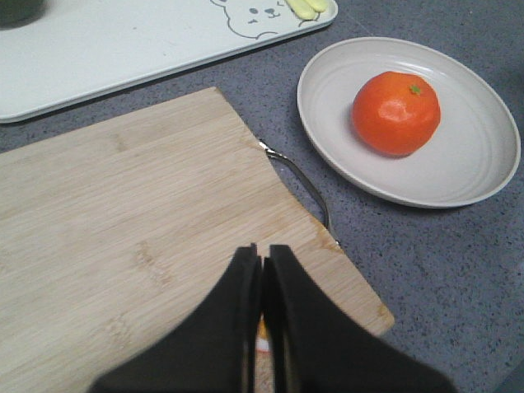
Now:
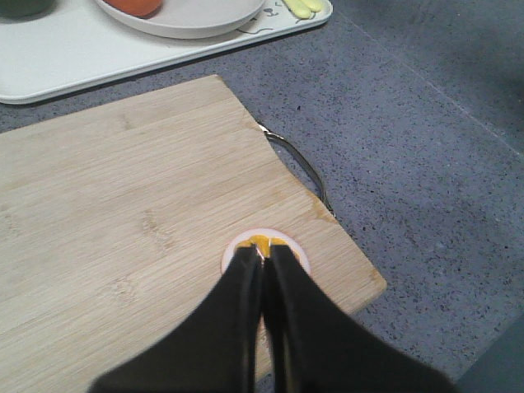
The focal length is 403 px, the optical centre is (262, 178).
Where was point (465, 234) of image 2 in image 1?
[476, 259]
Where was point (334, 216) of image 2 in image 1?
[339, 243]
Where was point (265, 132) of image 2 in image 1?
[267, 150]
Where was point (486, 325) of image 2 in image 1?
[497, 360]
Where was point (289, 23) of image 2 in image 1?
[292, 25]
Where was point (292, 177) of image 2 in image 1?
[295, 201]
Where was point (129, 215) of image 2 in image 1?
[124, 247]
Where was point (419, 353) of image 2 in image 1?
hidden
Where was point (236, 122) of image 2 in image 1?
[236, 140]
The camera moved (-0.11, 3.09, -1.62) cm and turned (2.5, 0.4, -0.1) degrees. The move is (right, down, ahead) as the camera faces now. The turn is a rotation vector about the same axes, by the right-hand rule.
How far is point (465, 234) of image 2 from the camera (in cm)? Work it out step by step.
Match in image 1: (476, 259)
Lens distortion: small
Without the rotation = (476, 259) rotated by (-2.5, -0.4, 0.1) degrees = (474, 278)
Disparity in y = 278 - 234 = 44 px
Pixels from centre = 278 - 178 = 100 px
Depth = (focal length * move down - pixels from centre * move ahead) / disparity = (403 * 3.09 - 100 * (-1.62)) / 44 = (1245.27 - (-162)) / 44 = 1407.27 / 44 = 32.0 cm
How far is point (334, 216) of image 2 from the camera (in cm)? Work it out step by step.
Match in image 1: (339, 243)
Lens distortion: small
Without the rotation = (339, 243) rotated by (-2.5, -0.4, 0.1) degrees = (337, 261)
Disparity in y = 261 - 216 = 45 px
Pixels from centre = 261 - 178 = 83 px
Depth = (focal length * move down - pixels from centre * move ahead) / disparity = (403 * 3.09 - 83 * (-1.62)) / 45 = (1245.27 - (-134.46)) / 45 = 1379.73 / 45 = 30.7 cm
